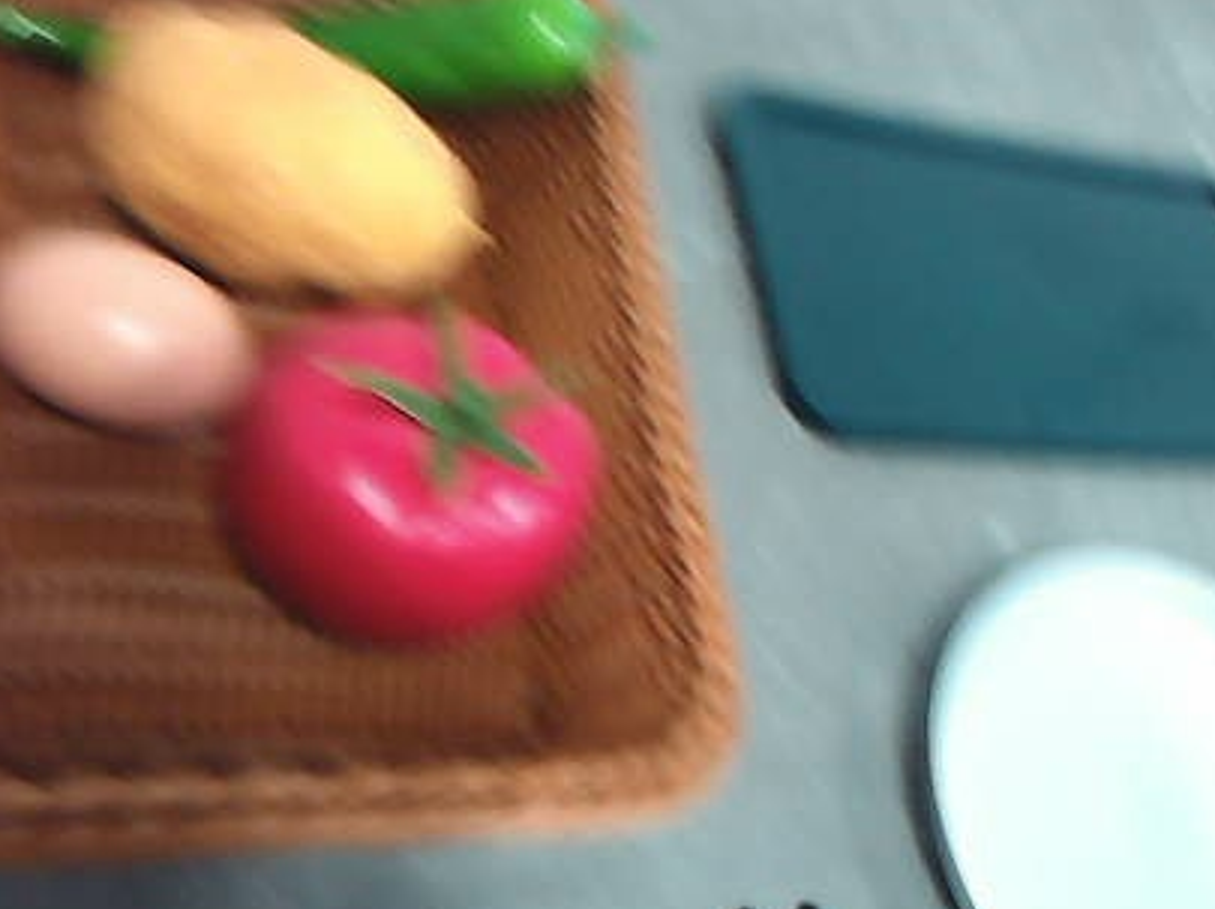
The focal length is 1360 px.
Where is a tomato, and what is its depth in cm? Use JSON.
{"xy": [412, 496], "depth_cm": 29.2}
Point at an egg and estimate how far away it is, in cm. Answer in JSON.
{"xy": [106, 325], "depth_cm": 31.7}
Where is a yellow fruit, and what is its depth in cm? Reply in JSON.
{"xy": [253, 145], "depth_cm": 33.5}
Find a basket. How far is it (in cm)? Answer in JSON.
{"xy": [52, 670], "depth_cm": 31.2}
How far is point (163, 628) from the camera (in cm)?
32.6
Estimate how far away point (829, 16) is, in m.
0.577
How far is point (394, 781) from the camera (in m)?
0.276
